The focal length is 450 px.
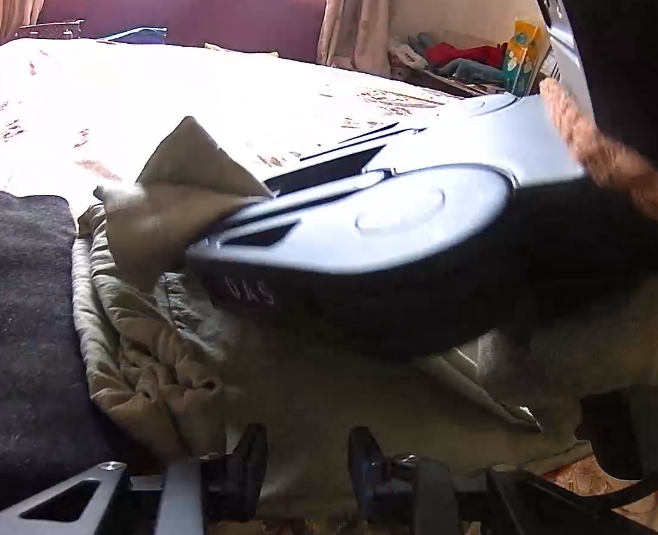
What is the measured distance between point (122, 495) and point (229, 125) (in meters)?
0.507

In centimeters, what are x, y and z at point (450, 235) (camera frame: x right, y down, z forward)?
(1.7, -0.5, 6.2)

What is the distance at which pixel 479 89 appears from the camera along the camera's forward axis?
177.1cm

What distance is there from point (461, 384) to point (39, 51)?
4.081 ft

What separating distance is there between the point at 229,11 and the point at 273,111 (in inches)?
65.18

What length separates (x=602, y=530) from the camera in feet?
0.189

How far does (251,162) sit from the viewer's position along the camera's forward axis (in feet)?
1.352

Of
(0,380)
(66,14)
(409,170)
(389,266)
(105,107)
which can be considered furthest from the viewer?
(66,14)

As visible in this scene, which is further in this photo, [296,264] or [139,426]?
[139,426]

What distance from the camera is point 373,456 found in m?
0.104

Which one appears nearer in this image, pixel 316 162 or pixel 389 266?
pixel 389 266

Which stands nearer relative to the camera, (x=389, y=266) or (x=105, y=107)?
(x=389, y=266)

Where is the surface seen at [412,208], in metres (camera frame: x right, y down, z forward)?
(0.014, -0.010, 0.075)

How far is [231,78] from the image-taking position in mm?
793

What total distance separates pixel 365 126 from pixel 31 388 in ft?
2.088

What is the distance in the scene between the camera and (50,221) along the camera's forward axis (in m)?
0.238

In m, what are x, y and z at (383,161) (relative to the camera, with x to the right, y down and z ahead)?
(0.014, -0.027, 0.111)

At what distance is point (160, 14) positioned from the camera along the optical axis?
1.755 meters

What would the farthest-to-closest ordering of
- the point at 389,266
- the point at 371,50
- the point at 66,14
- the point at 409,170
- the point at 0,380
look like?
the point at 371,50 → the point at 66,14 → the point at 0,380 → the point at 409,170 → the point at 389,266

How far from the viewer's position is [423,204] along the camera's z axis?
7.5 centimetres

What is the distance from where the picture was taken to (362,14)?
2.007 metres

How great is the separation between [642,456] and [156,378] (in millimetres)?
167

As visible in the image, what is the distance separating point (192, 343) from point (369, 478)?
0.263ft
